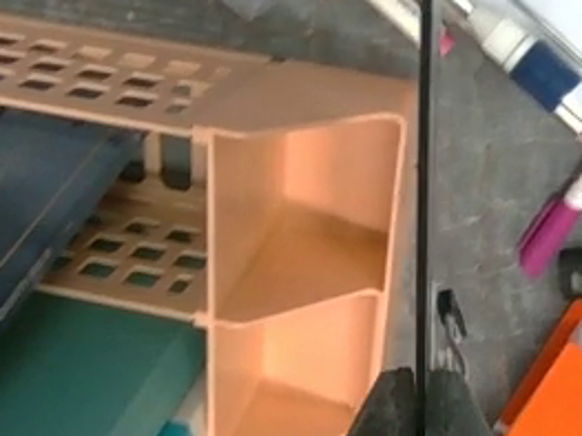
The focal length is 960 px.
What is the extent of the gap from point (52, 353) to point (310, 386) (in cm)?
13.0

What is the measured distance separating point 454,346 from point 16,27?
0.251m

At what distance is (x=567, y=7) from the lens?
0.374 metres

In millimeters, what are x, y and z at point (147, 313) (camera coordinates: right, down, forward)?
(-59, 41, 419)

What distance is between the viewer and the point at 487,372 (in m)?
0.467

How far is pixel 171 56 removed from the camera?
431mm

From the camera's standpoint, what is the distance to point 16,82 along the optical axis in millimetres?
394

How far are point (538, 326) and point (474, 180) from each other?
0.081 meters

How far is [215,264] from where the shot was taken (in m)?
0.380

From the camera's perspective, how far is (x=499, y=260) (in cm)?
43.8

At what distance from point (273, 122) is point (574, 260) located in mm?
154

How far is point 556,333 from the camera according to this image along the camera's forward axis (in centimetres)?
44.0

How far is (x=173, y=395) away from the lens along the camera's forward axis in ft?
1.329

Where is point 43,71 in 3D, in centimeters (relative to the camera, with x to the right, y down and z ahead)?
(-10.0, -6.0, 41.8)

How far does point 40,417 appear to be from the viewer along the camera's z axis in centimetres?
37.3

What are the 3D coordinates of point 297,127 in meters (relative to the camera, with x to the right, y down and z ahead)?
(0.004, -0.033, 0.361)
